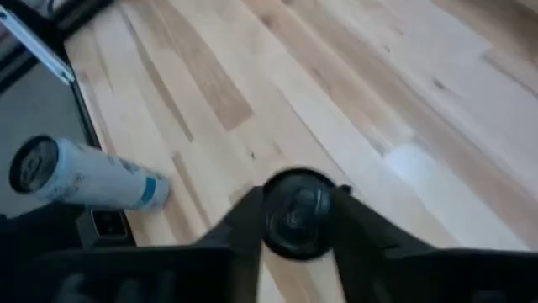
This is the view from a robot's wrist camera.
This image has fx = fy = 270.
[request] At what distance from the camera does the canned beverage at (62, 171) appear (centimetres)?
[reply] Roughly 23.7 centimetres from the viewpoint.
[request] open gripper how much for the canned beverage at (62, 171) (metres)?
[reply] Somewhere near 0.056 metres.
